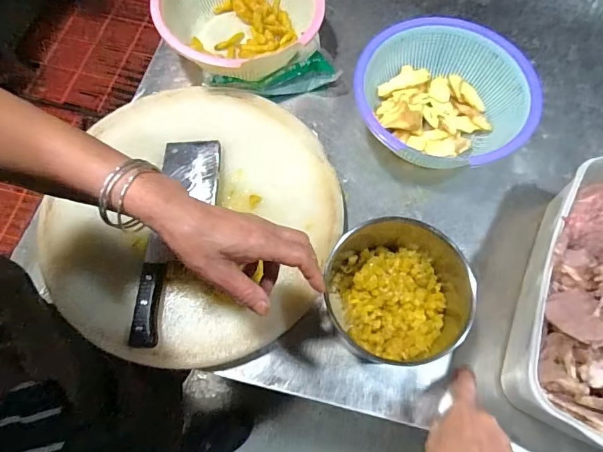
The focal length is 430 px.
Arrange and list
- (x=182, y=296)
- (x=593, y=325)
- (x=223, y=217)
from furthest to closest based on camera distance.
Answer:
1. (x=182, y=296)
2. (x=593, y=325)
3. (x=223, y=217)

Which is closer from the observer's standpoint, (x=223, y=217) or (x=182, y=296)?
(x=223, y=217)

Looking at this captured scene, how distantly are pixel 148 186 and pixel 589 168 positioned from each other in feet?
1.677

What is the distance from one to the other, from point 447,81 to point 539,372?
43.7 cm

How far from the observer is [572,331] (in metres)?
0.432

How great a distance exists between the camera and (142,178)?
349 mm

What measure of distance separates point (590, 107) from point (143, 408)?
124.0cm

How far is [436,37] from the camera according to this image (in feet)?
2.085

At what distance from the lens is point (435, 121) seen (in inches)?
25.13

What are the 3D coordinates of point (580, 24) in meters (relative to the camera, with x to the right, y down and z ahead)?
(0.487, -0.351, 0.751)

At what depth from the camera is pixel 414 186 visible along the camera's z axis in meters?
0.616

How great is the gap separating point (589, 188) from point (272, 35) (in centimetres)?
50.0

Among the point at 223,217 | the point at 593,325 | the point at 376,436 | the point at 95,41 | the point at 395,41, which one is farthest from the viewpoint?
the point at 95,41

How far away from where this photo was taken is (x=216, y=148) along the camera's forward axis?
1.938ft

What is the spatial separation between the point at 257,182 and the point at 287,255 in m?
0.237

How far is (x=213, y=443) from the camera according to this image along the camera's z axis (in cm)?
114.8

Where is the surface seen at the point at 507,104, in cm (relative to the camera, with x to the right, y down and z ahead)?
(29.5, -17.4, 61.6)

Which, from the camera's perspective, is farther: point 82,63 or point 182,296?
point 82,63

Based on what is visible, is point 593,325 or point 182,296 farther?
point 182,296

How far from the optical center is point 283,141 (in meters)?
0.605

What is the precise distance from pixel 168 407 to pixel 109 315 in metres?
0.812

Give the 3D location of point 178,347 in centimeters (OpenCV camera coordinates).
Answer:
(-14.2, 14.0, 49.6)

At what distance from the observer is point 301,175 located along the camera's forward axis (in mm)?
585
